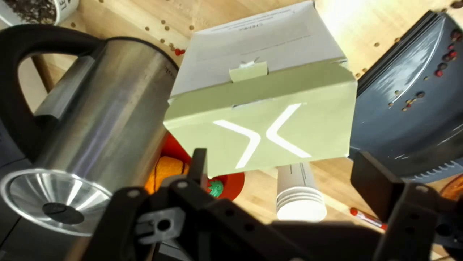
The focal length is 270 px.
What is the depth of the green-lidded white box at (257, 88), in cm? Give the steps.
Real size ≈ 15.6 cm
Opposite edges: (170, 102), (352, 74)
Size in pixels = √((352 − 170)² + (102 − 74)²) = 184 px
Depth = focal length × real size ÷ size in pixels = 270 × 15.6 ÷ 184 = 22.9 cm
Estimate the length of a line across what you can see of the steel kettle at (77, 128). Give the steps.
Real size ≈ 23.4 cm
Opposite edges: (62, 232), (91, 35)
Size in pixels = √((91 − 62)² + (232 − 35)²) = 199 px
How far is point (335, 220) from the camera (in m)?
0.679
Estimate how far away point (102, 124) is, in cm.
27.8
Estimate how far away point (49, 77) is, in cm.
42.0
